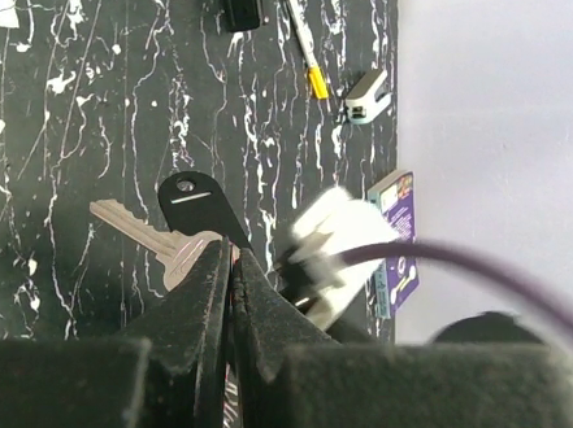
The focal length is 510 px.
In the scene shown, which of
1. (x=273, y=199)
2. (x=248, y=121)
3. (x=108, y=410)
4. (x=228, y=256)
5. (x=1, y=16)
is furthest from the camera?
(x=273, y=199)

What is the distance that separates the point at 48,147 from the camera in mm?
289

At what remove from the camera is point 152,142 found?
36.5 cm

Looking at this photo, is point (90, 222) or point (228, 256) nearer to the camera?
point (228, 256)

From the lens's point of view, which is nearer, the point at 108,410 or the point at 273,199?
the point at 108,410

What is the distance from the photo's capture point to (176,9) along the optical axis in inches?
14.96

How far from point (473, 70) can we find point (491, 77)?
1.16 inches

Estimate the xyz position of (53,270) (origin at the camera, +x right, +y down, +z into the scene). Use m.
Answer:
(-0.140, 0.034, 0.296)

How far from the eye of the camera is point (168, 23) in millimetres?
373

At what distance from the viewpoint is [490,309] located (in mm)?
837

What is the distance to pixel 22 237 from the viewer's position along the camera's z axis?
0.908ft

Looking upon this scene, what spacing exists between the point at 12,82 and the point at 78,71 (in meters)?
0.047

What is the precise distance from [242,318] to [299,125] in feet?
1.583

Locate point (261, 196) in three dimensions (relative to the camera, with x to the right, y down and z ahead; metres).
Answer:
(-0.025, -0.017, 0.498)

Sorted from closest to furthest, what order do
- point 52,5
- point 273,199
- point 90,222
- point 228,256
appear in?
point 228,256 → point 52,5 → point 90,222 → point 273,199

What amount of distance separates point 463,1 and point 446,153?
0.803 ft

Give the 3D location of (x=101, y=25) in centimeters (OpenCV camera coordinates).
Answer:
(-12.1, -12.4, 31.8)

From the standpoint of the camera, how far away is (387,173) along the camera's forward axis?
2.671 feet

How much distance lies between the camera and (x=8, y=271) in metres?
0.270

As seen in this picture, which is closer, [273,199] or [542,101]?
[273,199]

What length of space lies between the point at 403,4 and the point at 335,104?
348 mm

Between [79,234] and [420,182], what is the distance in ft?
2.190

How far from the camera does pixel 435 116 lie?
2.810 ft
